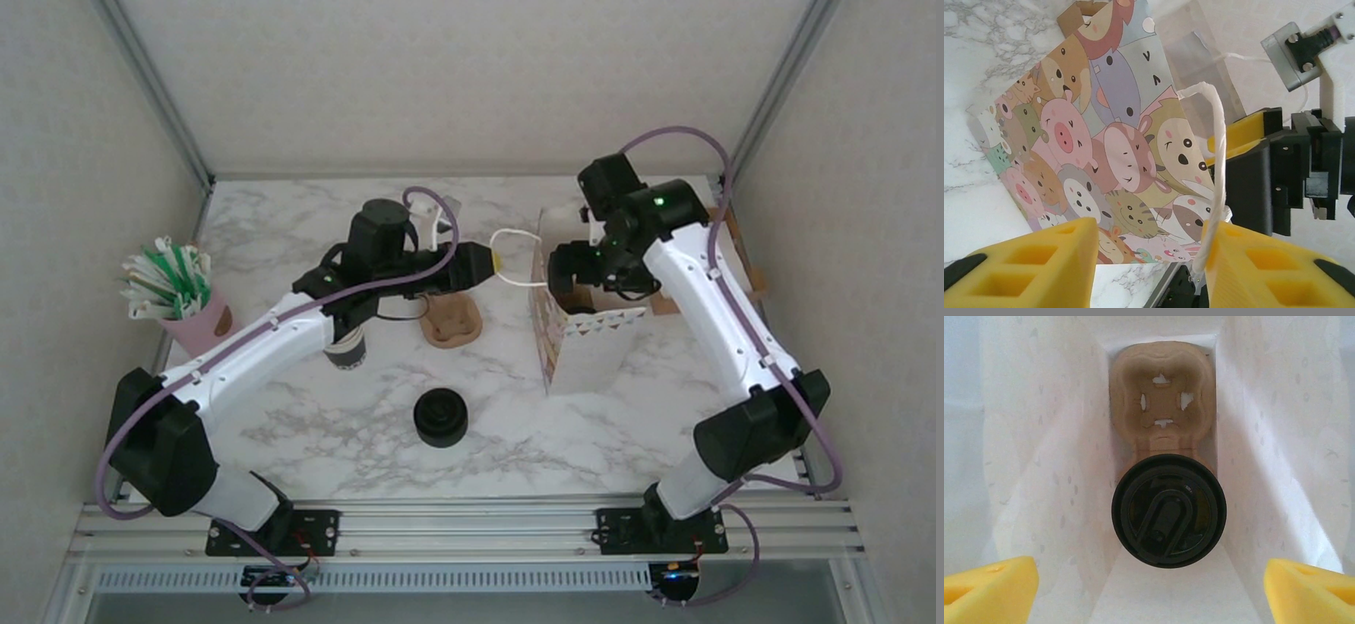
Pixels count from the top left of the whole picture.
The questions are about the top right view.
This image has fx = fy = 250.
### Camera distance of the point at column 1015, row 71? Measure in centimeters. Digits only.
37

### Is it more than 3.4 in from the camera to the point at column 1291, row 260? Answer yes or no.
No.

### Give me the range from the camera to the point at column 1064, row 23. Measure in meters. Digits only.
0.45

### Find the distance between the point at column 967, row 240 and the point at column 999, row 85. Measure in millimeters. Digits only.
201

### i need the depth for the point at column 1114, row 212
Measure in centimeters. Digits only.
22

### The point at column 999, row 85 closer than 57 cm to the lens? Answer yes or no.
Yes.

